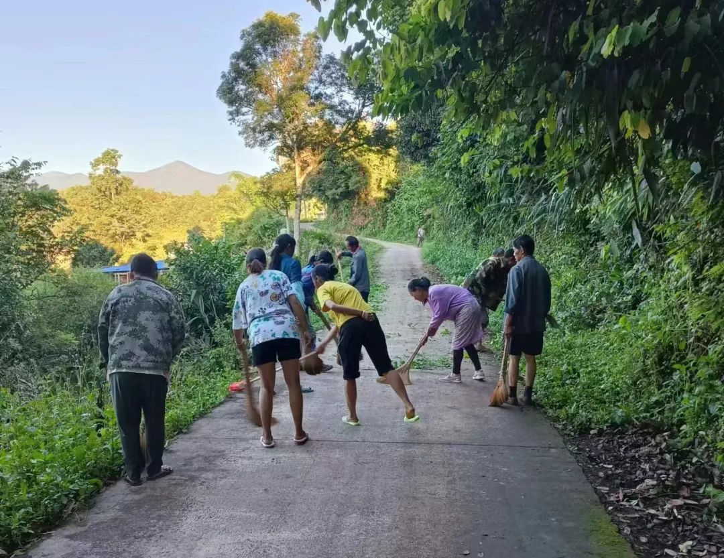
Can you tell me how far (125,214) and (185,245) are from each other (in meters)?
46.2

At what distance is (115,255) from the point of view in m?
51.4

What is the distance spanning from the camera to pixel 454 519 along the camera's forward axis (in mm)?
3949

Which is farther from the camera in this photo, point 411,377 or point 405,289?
point 405,289

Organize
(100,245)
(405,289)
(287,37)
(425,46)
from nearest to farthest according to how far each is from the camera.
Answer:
1. (425,46)
2. (405,289)
3. (287,37)
4. (100,245)

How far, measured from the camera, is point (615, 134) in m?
3.48

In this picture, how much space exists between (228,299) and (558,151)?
8.27 metres

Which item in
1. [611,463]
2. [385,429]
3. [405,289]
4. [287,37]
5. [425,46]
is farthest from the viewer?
[287,37]

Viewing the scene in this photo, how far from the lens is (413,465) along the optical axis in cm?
492

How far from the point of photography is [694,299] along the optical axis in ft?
16.8

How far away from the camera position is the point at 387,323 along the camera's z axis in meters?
13.2

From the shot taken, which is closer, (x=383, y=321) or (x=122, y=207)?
(x=383, y=321)

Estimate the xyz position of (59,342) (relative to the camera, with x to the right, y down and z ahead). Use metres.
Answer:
(-8.00, 1.68, 15.94)

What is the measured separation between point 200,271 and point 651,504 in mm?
9653

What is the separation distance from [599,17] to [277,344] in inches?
136

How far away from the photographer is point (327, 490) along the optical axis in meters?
4.45

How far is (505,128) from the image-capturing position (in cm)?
547

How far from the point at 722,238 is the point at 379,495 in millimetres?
3374

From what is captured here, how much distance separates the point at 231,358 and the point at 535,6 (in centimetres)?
700

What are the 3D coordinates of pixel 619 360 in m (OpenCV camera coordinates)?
(2.67, 0.84, 6.25)

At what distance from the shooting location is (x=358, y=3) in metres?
3.78

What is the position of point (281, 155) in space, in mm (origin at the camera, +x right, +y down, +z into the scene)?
(-4215, -6526, 31719)

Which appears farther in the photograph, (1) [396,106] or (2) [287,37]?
(2) [287,37]
